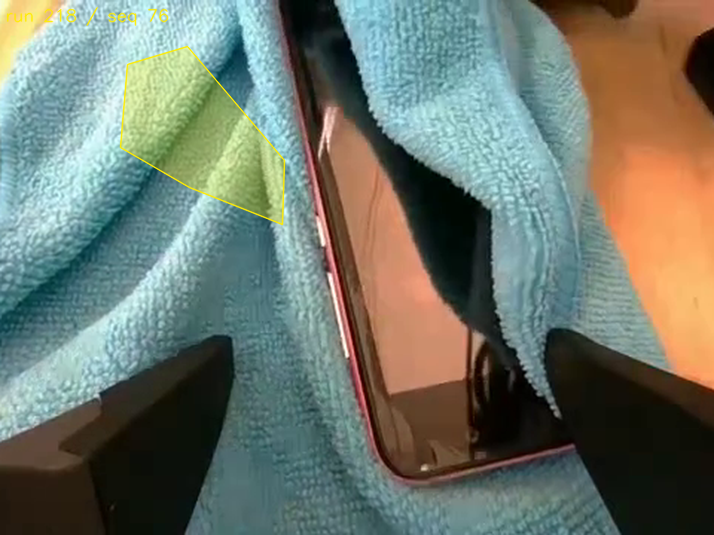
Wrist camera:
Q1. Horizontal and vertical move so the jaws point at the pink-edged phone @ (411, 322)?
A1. Right: 0.4 centimetres / up: 0.7 centimetres

